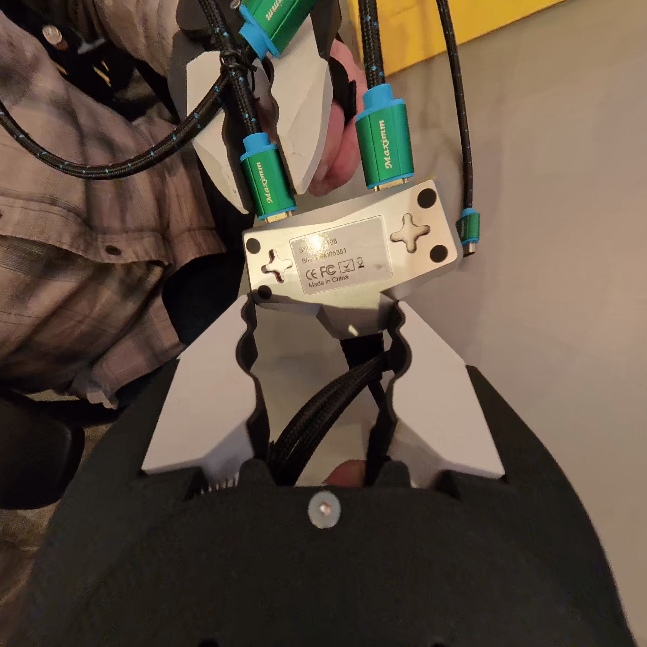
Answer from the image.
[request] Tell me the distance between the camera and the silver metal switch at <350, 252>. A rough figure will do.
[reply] ~12cm
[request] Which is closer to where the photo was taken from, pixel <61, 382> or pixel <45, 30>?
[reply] pixel <61, 382>
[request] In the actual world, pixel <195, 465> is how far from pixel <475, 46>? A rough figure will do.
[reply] ~41cm
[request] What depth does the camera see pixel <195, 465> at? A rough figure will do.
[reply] ~6cm
